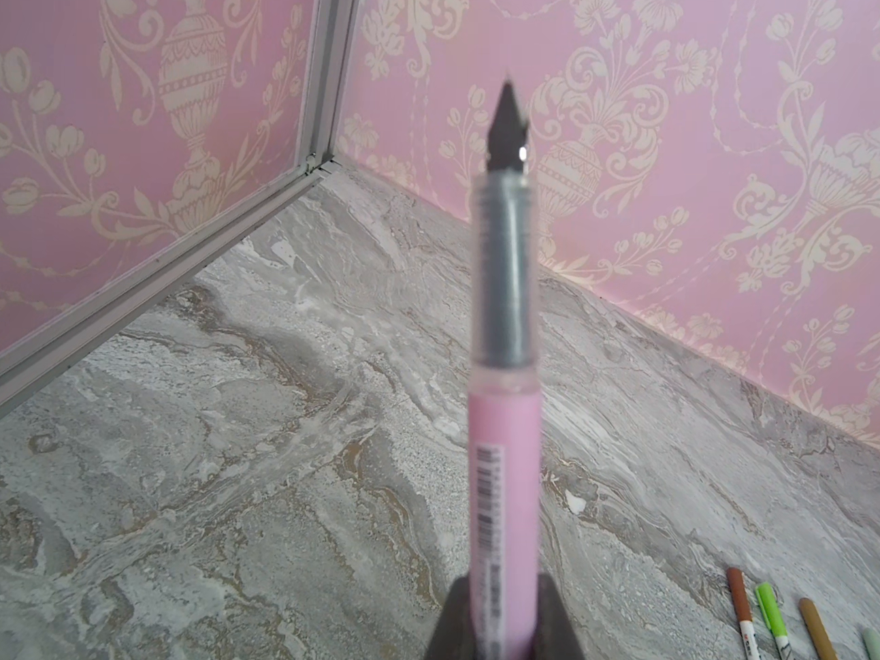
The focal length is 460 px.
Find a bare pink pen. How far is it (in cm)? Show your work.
Location: (504, 390)
Edge pixels: (468, 416), (540, 416)
Size in pixels = 540 - 468 = 72 px
True size ≈ 1.1 cm
Distance = focal length × true size / size in pixels = 460 × 1.1 / 72 = 7.0 cm
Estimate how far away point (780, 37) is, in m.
0.478
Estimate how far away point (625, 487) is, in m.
0.442
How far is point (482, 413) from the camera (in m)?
0.067
